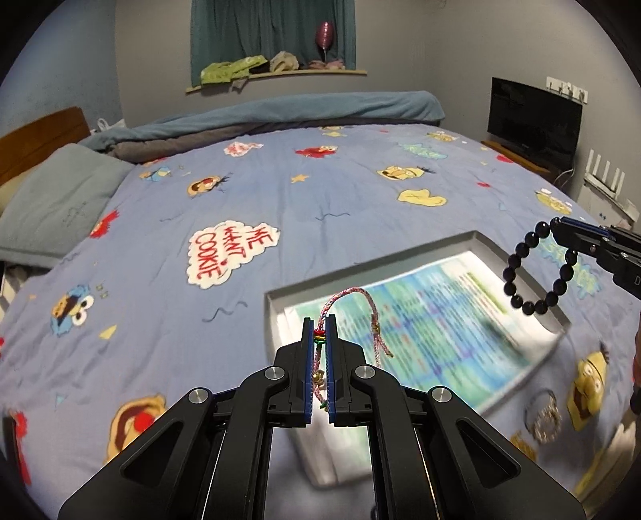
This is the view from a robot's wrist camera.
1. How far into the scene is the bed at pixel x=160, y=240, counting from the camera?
Looks like 38 cm.
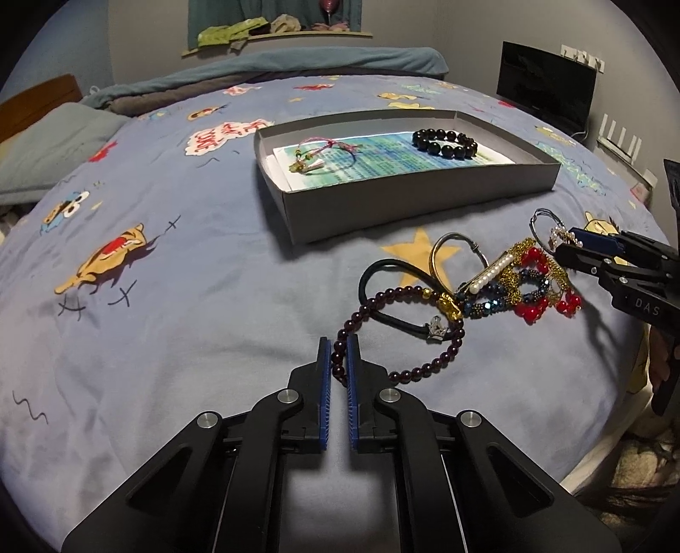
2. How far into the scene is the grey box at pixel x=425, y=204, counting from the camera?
Looks like 17 cm.
